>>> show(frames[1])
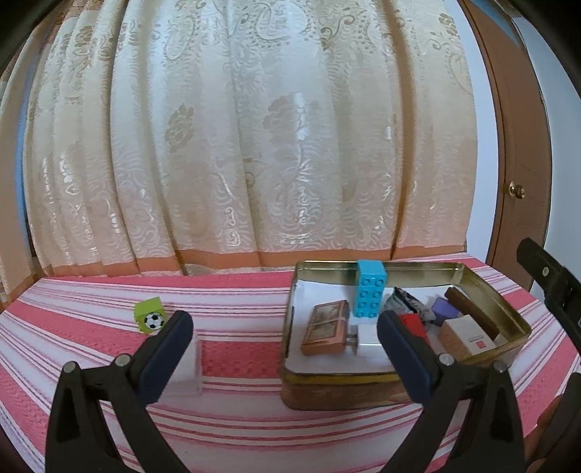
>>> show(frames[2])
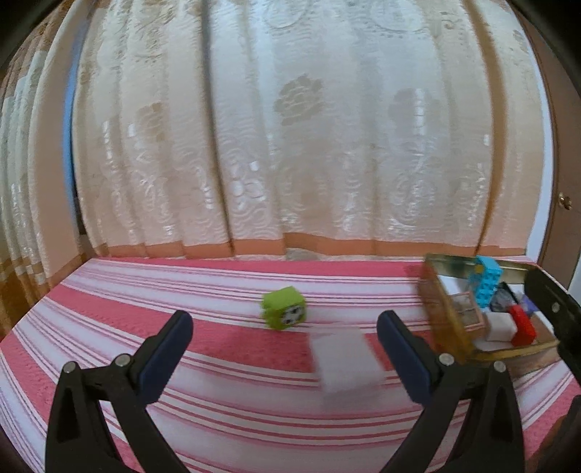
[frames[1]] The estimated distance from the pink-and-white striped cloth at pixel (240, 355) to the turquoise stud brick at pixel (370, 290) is 16 centimeters.
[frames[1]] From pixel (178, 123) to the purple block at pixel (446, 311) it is 49 centimeters.
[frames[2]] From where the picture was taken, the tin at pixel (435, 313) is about 20 centimeters away.
